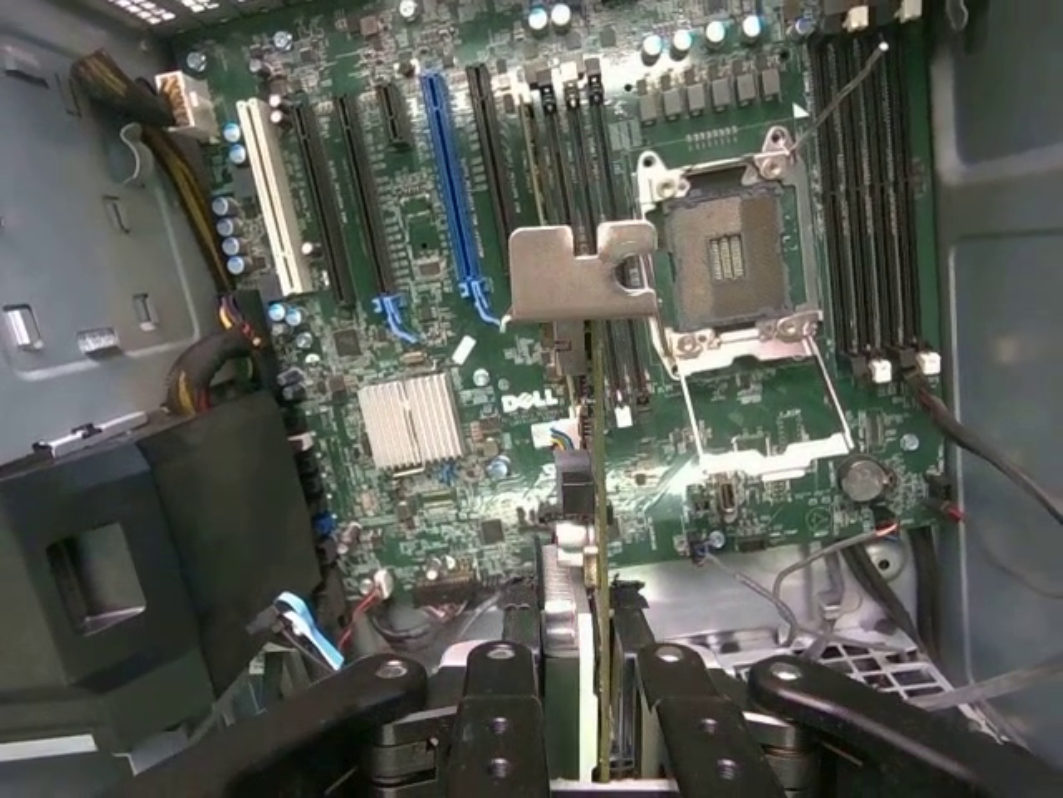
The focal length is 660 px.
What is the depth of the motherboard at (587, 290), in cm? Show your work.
Real size: about 30.6 cm
Endpoints: (270, 308), (935, 272)
Size in the image = sqrt((935 - 270)^2 + (308 - 272)^2) = 666 px
Depth = focal length * real size / size in the image = 660 * 30.6 / 666 = 30.3 cm
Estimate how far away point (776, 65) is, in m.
0.276
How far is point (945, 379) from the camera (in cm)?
29.7
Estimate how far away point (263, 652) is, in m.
0.291
